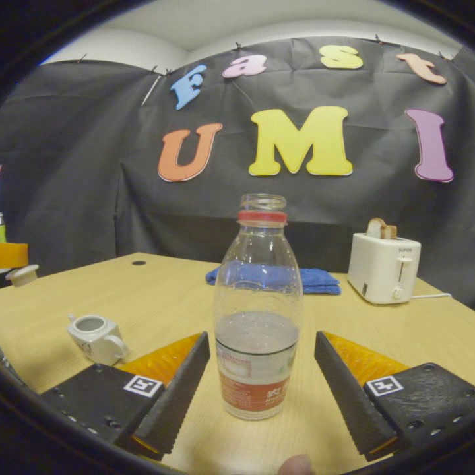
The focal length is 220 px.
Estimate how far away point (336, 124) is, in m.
0.62
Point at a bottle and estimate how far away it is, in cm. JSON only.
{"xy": [258, 305], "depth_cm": 12.7}
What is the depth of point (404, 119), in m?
0.51
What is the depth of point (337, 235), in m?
0.69
